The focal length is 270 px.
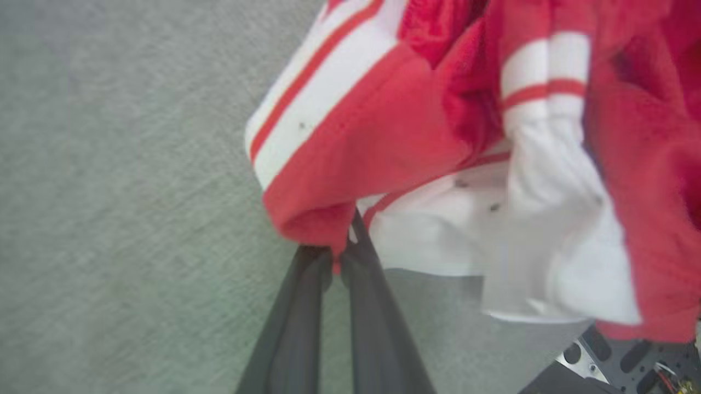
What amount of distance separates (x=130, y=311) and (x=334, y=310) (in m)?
0.080

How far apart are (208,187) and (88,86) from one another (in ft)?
0.211

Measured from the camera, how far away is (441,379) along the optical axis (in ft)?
0.378

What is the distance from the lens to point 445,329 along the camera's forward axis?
0.116 m

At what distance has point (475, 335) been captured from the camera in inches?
4.61

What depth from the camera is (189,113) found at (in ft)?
0.341

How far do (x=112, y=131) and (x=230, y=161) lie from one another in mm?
48

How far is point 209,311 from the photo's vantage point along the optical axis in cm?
10.4

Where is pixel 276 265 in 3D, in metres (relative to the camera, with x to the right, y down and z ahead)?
(-0.028, 0.030, 0.106)

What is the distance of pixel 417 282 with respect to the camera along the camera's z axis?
0.373 feet

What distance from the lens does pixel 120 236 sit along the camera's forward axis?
10.1 cm

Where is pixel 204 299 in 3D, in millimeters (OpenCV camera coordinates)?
(-56, 43, 104)

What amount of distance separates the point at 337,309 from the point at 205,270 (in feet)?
0.179

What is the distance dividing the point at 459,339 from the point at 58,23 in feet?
0.722

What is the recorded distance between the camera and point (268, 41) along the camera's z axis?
107mm

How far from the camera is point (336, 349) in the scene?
0.109m

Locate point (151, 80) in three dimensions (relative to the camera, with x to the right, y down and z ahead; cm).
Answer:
(-7.8, -4.4, 10.4)

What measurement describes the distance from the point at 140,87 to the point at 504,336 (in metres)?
0.188
